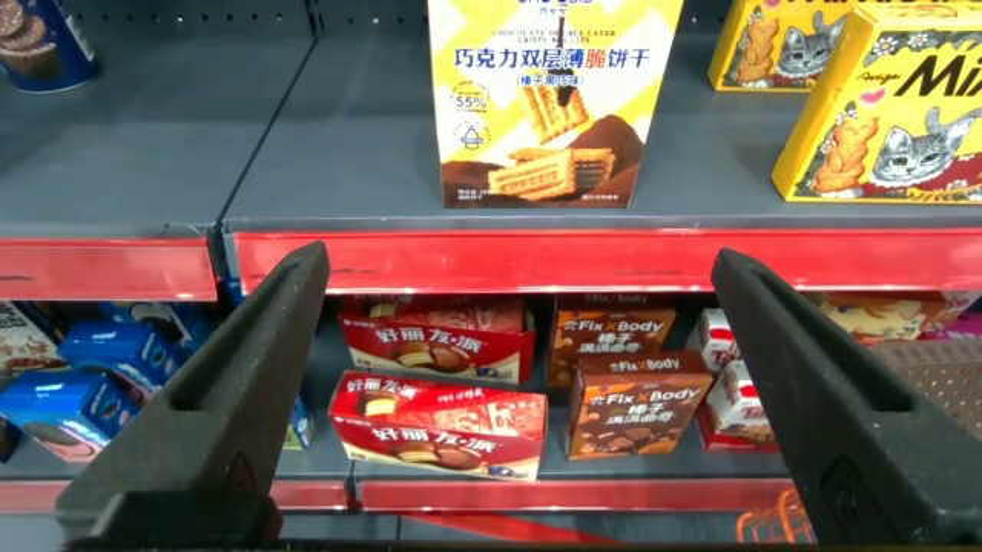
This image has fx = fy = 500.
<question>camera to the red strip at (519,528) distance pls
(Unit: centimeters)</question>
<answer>60.1</answer>
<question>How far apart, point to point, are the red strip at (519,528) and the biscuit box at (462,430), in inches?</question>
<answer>7.4</answer>
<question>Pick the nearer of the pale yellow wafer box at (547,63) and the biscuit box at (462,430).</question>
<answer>pale yellow wafer box</answer>
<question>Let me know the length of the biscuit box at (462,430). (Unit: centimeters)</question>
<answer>22.3</answer>
